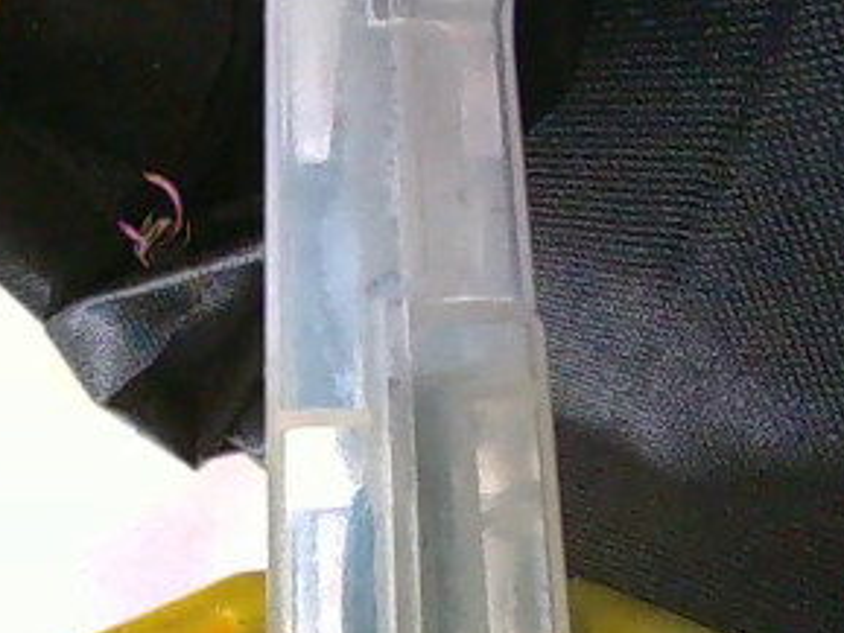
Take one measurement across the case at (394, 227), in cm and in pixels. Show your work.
Real size ≈ 1.6 cm
Edge pixels: (266, 228), (526, 227)
Apparent size = sqrt((526 - 266)^2 + (228 - 227)^2) = 260 px
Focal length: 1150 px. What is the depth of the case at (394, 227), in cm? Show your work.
Distance from the camera = focal length * real size / apparent size = 1150 * 1.6 / 260 = 7.1 cm
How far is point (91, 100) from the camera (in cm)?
16.7
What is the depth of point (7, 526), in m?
0.465
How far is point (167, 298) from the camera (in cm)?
16.3
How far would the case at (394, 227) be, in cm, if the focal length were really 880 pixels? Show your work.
Distance from the camera = focal length * real size / apparent size = 880 * 1.6 / 260 = 5.4 cm
